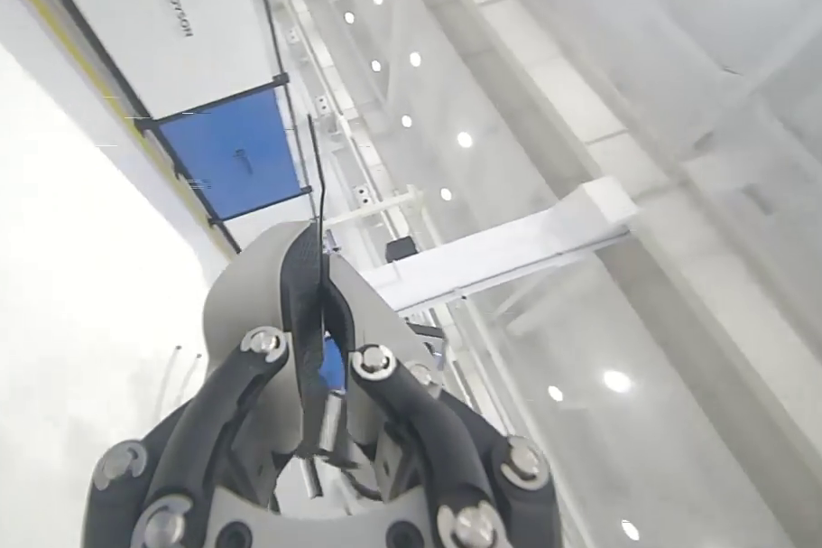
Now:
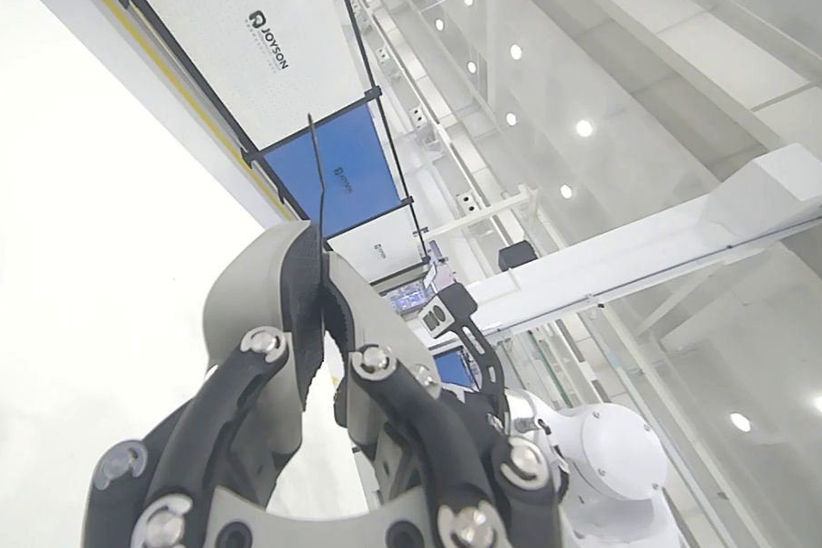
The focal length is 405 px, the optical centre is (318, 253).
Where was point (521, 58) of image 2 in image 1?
[419, 65]
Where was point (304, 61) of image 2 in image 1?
[210, 32]
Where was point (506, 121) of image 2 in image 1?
[402, 122]
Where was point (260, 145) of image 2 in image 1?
[156, 114]
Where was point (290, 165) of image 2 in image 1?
[189, 140]
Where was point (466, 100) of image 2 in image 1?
[369, 97]
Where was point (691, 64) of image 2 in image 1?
[548, 96]
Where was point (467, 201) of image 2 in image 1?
[362, 194]
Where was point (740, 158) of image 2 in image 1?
[573, 182]
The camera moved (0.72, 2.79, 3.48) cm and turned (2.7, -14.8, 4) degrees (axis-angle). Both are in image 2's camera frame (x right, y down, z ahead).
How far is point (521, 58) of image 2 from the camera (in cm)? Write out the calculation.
In image 1: (419, 65)
Lens distortion: small
Corrected for the turn = (419, 65) rotated by (-2.7, 14.8, -4) degrees = (522, 59)
Disparity in x = 522 - 521 = 1 px, too small to triangulate
Depth by eye ≈ 598.2 cm
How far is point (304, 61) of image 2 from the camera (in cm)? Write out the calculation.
In image 1: (210, 32)
Lens distortion: small
Corrected for the turn = (210, 32) rotated by (-2.7, 14.8, -4) degrees = (305, 68)
Disparity in y = 68 - 61 = 7 px, too small to triangulate
Depth by eye ≈ 240.0 cm
